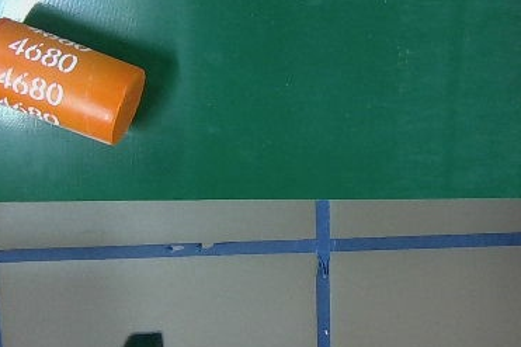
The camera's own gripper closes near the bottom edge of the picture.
The cylinder sits 25.8 cm from the gripper's fingertips.
